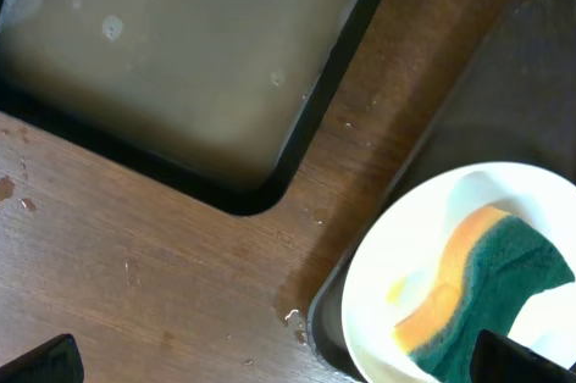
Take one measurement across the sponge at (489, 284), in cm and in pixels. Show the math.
True size ~ 11.2 cm
Opposite edges: (420, 368), (534, 231)
Apparent size = sqrt((534 - 420)**2 + (368 - 231)**2) = 178 px
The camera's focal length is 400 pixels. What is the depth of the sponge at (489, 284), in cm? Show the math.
Depth = focal length * true size / apparent size = 400 * 11.2 / 178 = 25.2 cm
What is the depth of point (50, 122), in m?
0.23
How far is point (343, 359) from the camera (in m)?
0.29
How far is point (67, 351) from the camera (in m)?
0.09
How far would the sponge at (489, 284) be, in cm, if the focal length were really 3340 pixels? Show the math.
Depth = focal length * true size / apparent size = 3340 * 11.2 / 178 = 210.2 cm
